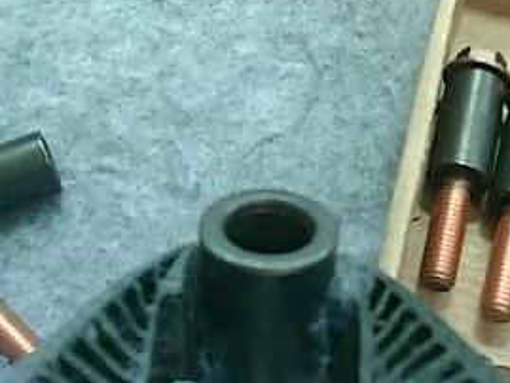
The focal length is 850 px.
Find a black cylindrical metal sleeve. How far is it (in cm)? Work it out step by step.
Location: (260, 275)
Endpoints: (195, 319), (326, 331)
Size in pixels = sqrt((326 - 195)^2 + (331 - 319)^2) = 132 px
Actual size: about 1.8 cm
Distance = focal length * actual size / size in pixels = 850 * 1.8 / 132 = 11.6 cm
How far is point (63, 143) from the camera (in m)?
0.254
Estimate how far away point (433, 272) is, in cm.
22.1
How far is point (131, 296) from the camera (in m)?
0.113
